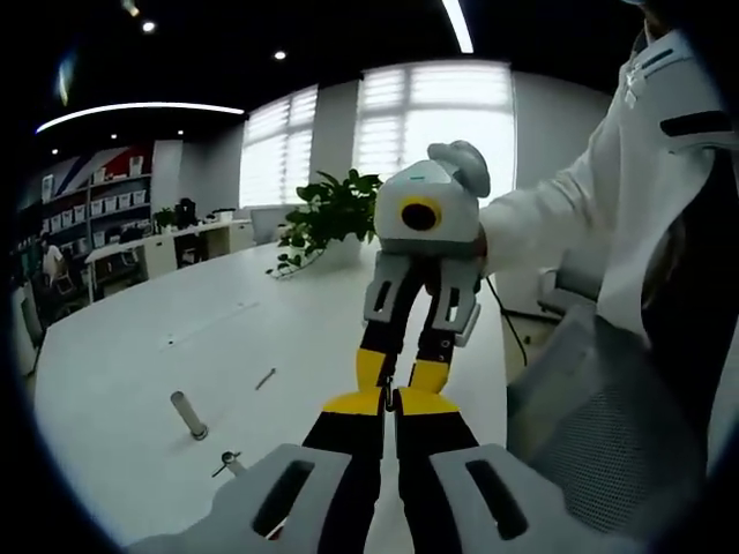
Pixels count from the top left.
How far off is pixel column 284, row 127 from whoever took this picture?
[A] 1.98 metres
[B] 2.92 metres
B
How far off is pixel column 467, row 402 from whoever took this picture?
[A] 0.30 metres
[B] 0.14 metres
A
How far off is pixel column 221, row 202 from whoever took this picture?
[A] 3.82 metres
[B] 2.01 metres
A
How far off is pixel column 581, row 266 from whoever took this picture?
[A] 0.90 metres
[B] 1.57 metres
[C] 0.51 metres
[D] 0.29 metres
B
How far off is pixel column 206, row 346 from whoever took this picture?
[A] 0.05 metres
[B] 0.09 metres
[C] 0.36 metres
[D] 0.18 metres
C
How far off is pixel column 289, row 388 from whoever took this picture?
[A] 0.75 metres
[B] 0.48 metres
[C] 0.30 metres
C
What depth would a depth sensor at the camera report for pixel column 238, row 111?
[A] 1.72 metres
[B] 2.80 metres
B
